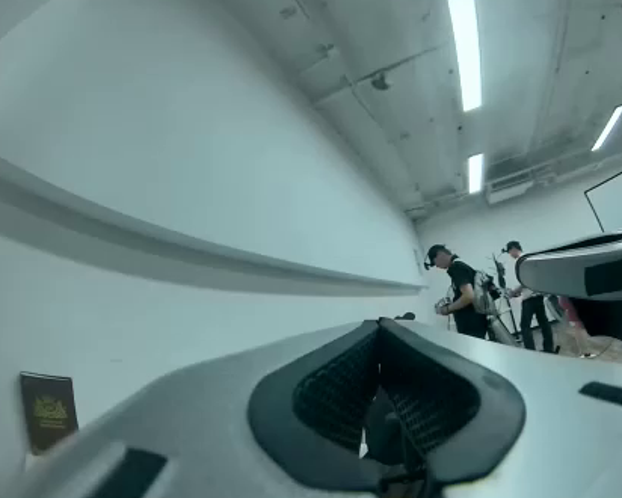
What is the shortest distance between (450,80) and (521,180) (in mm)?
2561

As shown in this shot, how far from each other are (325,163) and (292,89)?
2.342 feet

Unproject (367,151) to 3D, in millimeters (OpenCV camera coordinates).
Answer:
(658, -1178, 2526)

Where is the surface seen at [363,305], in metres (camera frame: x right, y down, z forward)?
(0.455, 0.524, 2.044)

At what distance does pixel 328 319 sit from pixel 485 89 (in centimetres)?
286.7

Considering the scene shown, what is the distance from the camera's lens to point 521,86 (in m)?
1.481

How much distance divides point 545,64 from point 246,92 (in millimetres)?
3137

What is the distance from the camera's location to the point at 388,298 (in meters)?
2.529

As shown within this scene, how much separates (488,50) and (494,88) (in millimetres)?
531

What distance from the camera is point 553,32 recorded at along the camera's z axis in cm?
77.2

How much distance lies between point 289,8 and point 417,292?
4002 mm

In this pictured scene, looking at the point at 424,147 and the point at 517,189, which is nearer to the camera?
the point at 424,147

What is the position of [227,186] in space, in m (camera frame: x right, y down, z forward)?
(-0.390, -0.273, 1.023)

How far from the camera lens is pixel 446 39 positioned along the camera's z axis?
1242 millimetres

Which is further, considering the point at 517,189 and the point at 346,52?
the point at 517,189

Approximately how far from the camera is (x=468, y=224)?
11.957 ft

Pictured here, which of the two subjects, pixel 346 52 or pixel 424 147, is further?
pixel 424 147

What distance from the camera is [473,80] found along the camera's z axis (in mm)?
1280

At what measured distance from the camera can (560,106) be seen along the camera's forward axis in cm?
153.4

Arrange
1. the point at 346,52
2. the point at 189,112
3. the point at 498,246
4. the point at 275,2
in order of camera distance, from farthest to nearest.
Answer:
the point at 498,246
the point at 346,52
the point at 275,2
the point at 189,112

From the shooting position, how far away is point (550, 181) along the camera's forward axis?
2.582m

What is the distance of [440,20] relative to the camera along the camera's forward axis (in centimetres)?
109.0

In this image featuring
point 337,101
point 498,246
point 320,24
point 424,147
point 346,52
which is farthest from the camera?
point 498,246
